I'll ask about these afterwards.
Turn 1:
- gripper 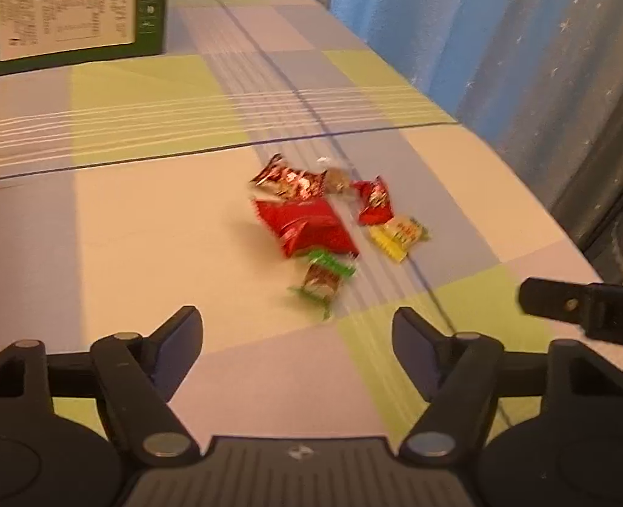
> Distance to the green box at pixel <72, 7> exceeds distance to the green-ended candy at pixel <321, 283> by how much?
82 mm
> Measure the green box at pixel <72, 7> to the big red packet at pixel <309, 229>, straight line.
334 mm
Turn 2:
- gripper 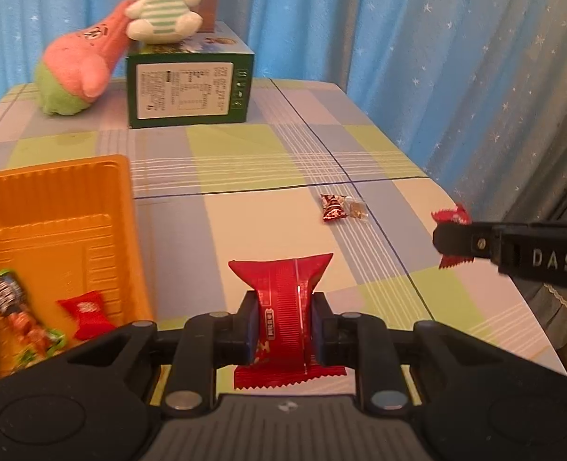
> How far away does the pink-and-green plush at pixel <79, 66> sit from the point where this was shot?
462 mm
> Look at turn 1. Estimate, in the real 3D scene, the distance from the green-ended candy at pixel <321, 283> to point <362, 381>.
64 mm
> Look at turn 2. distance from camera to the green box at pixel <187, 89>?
508 mm
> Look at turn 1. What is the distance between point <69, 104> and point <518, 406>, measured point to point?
426 mm
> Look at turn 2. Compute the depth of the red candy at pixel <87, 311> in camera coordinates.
262 mm
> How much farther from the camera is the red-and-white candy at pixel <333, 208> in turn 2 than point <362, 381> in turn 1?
202 mm
